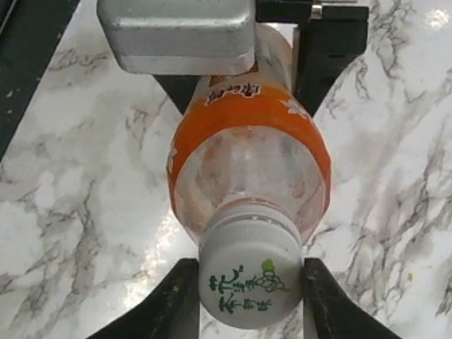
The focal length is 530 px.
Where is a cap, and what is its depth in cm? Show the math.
Pixel: (251, 257)
Opposite edges: (249, 329), (252, 204)
Size in pixels = √((252 - 249)² + (329 - 204)²) = 125 px
Real size ≈ 3.3 cm
Distance = focal length × real size / size in pixels = 530 × 3.3 / 125 = 14.0 cm
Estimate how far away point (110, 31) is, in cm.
13.7
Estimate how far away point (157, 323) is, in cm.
9.6
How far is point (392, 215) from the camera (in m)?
0.442
